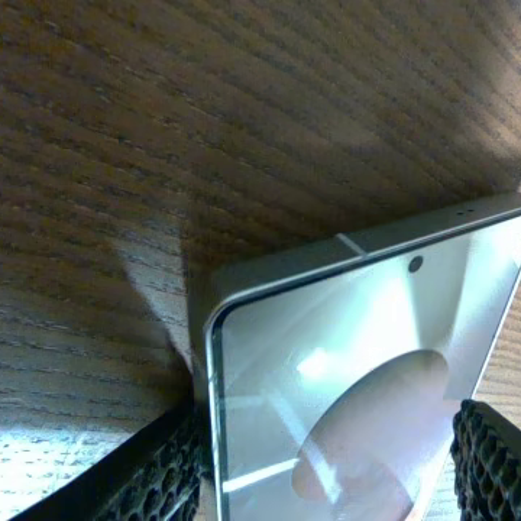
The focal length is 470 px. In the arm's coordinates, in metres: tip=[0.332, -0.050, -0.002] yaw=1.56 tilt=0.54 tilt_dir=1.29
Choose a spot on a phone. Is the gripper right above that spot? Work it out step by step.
Phone: pixel (348, 324)
Where the gripper would land: (321, 419)
Gap right in the picture ≈ 0.006 m
Gap up in the picture ≈ 0.024 m
Picture right, in the arm's axes = (cos(yaw), sin(yaw)) = (cos(1.56), sin(1.56)) = (0.011, 1.000)
Picture up, in the arm's axes = (-sin(yaw), cos(yaw)) = (-1.000, 0.011)
Move = gap right × picture right + gap up × picture up = 0.006 × (0.011, 1.000) + 0.024 × (-1.000, 0.011) = (-0.024, 0.006) m
Target = tip + move = (0.332, -0.050) + (-0.024, 0.006) = (0.308, -0.044) m
Distance to move = √((-0.024)² + 0.006²) = 0.025 m
Lined up (within 0.02 m)? 0.025 ≥ 0.02, so no
